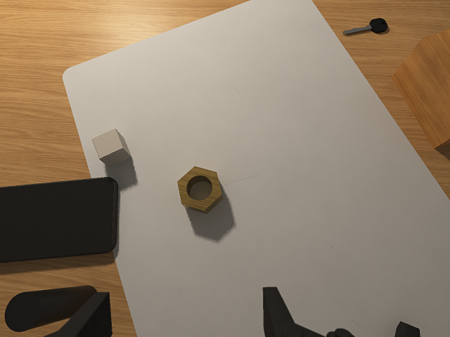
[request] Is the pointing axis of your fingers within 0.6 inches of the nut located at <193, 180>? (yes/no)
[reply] no
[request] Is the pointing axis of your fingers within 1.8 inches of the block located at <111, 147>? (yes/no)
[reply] no
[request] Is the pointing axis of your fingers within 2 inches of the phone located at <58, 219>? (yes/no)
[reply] no
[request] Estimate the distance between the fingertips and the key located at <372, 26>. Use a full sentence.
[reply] The key located at <372, 26> lies roughly 14.6 inches from the fingertips.
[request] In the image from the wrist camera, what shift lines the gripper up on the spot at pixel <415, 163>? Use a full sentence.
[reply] Depth aside, aligning with the spot at pixel <415, 163> needs a move of 8.1 inches to the right and 1.9 inches up.
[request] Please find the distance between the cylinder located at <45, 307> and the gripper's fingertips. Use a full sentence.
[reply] The cylinder located at <45, 307> sits 5.1 inches from the gripper's fingertips.
